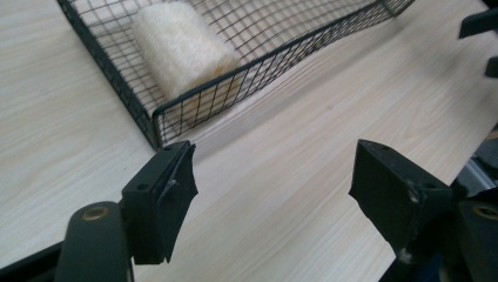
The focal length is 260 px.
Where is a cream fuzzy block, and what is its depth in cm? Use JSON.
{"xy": [187, 55], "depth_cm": 17.5}
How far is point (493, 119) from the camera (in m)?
0.344
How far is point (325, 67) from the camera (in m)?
0.291
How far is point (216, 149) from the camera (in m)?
0.226
